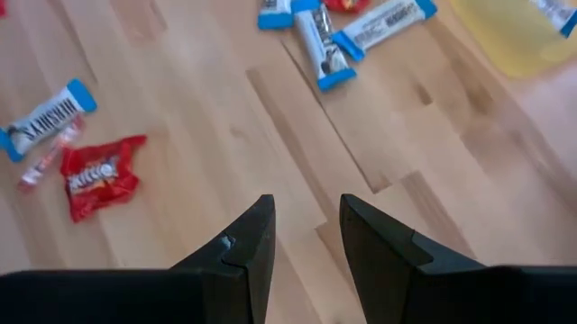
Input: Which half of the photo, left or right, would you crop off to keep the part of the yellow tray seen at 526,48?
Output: Left.
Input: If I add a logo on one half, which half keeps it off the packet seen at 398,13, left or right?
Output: Left.
